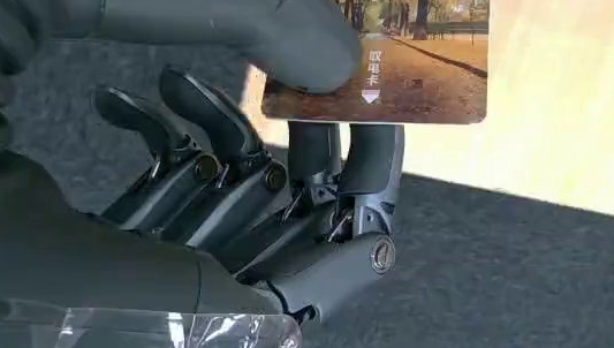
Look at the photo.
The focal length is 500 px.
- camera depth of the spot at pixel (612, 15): 0.234 m
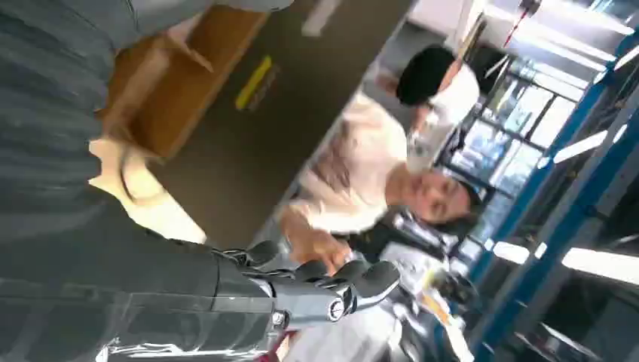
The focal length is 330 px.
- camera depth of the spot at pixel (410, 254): 1.946 m
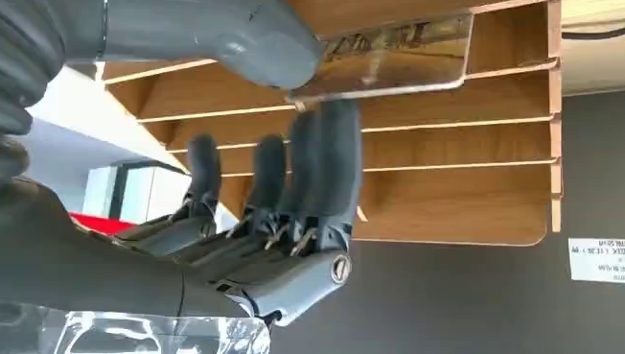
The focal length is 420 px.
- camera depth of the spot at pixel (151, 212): 3.516 m
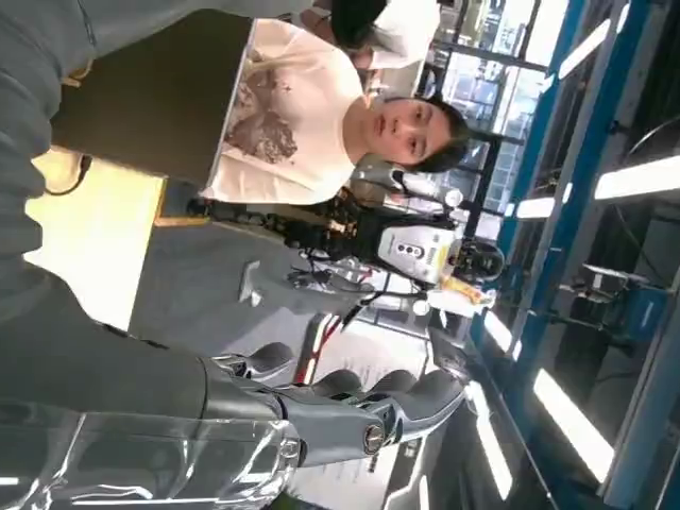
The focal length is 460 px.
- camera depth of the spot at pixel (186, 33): 0.445 m
